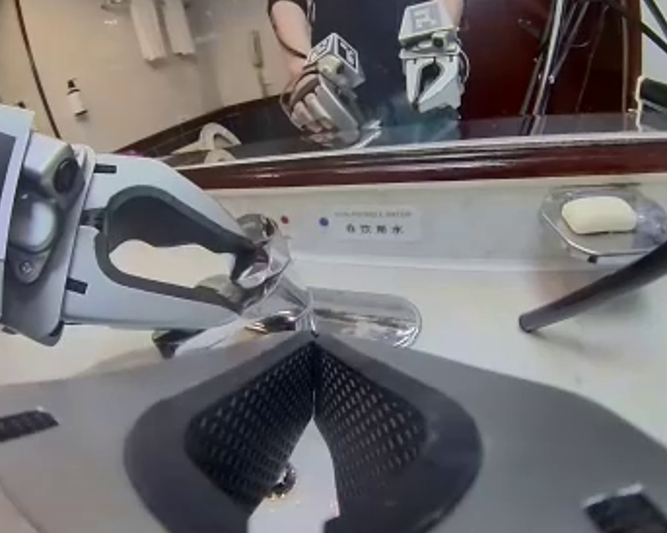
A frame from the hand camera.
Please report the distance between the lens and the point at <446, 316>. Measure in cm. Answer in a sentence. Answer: The point at <446, 316> sits about 27.0 cm away.
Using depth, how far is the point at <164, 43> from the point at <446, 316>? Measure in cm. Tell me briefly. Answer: Around 190.6 cm.
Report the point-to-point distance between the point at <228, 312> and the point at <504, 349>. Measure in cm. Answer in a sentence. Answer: That's roughly 21.1 cm.
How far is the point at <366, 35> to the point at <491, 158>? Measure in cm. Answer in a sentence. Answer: The distance is about 63.7 cm.
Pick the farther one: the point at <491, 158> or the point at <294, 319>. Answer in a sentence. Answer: The point at <294, 319> sits farther back.
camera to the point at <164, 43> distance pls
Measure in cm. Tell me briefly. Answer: Estimated at 119.0 cm.
